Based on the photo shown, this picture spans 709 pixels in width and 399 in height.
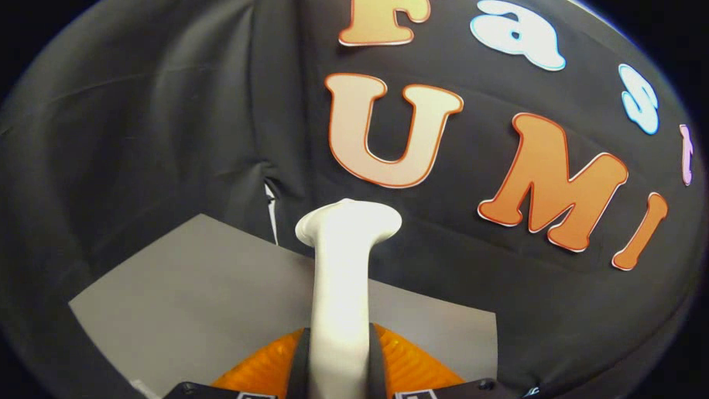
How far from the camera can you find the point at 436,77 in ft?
1.683

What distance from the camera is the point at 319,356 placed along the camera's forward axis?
3.84 inches

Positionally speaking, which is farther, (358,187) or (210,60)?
(358,187)

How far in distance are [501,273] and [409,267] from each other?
1.000 feet

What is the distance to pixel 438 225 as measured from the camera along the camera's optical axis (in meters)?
0.680

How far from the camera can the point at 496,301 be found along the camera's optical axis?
2.212ft

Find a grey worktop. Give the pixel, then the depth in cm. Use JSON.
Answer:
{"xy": [198, 300], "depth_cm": 22.8}

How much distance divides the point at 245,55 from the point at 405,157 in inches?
22.09

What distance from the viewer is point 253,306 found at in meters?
0.241

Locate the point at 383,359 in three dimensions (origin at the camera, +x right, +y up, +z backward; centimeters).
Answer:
(1.5, -8.1, -9.1)

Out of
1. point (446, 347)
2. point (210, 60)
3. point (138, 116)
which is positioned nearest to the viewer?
point (446, 347)

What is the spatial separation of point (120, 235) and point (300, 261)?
44.7 centimetres

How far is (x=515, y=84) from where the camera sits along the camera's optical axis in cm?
43.9

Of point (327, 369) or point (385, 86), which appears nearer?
point (327, 369)

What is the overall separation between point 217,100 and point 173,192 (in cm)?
29.9

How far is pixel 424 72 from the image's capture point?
1.694ft

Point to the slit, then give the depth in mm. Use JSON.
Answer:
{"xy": [272, 204], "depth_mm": 954}

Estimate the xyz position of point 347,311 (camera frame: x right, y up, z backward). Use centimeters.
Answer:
(-0.3, -6.7, -12.2)

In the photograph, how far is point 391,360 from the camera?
92 mm

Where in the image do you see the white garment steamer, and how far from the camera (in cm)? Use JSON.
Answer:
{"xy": [341, 308], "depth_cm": 12.3}

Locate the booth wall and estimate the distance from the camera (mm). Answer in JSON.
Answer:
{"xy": [144, 130], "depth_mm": 388}
